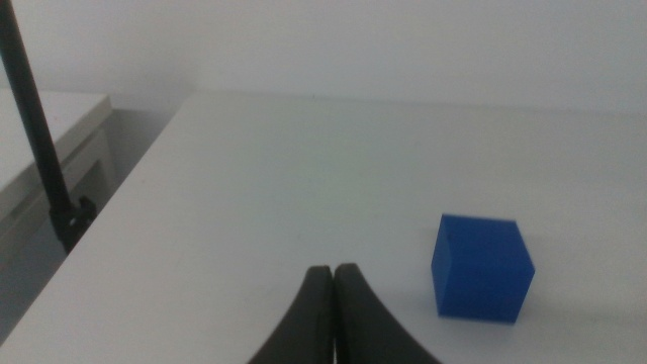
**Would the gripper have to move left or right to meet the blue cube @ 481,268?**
Right.

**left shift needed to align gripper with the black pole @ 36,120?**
Yes.

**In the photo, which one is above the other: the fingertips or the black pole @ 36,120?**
The black pole @ 36,120.

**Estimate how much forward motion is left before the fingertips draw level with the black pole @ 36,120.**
~29 cm.

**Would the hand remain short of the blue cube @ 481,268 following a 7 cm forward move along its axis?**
Yes.

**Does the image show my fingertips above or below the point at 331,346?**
Above.

